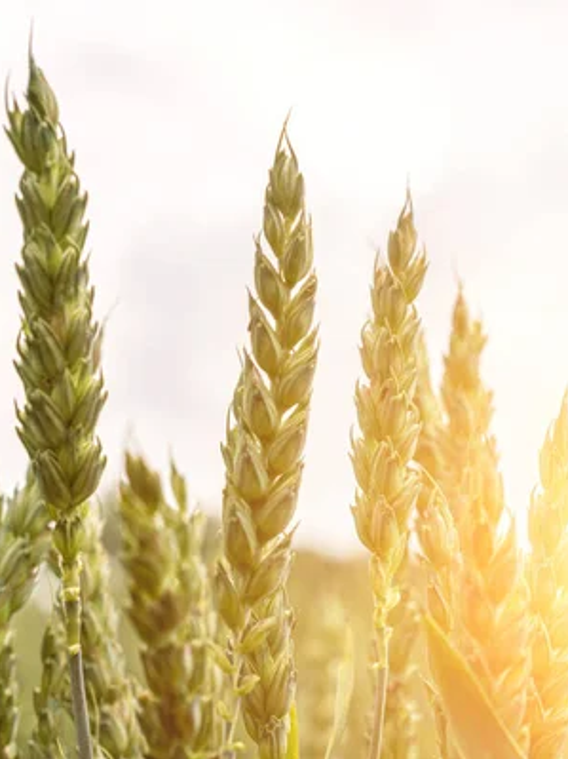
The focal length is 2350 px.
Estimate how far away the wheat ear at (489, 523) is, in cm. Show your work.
Edge pixels: (458, 293), (523, 756)
Actual size ≈ 8.6 cm
Apparent size = √((523 − 458)² + (756 − 293)²) = 468 px
Distance = focal length × actual size / apparent size = 2350 × 8.6 / 468 = 43.2 cm
